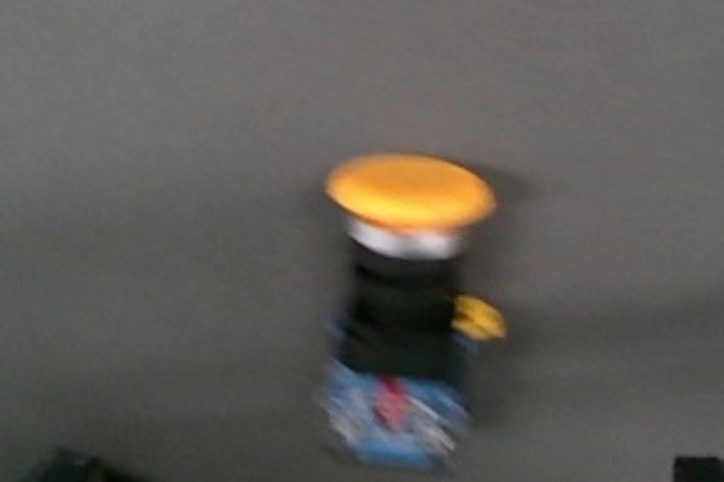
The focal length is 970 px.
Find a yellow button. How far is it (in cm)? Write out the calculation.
Location: (390, 191)
Opposite edges: (328, 193), (493, 193)
Span in the image = 493 - 328 = 165 px
Real span ≈ 4.1 cm
Depth = focal length × real span / span in the image = 970 × 4.1 / 165 = 24.1 cm
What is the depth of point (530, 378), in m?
0.274
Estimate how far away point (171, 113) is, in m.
0.265
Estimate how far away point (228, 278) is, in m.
0.274
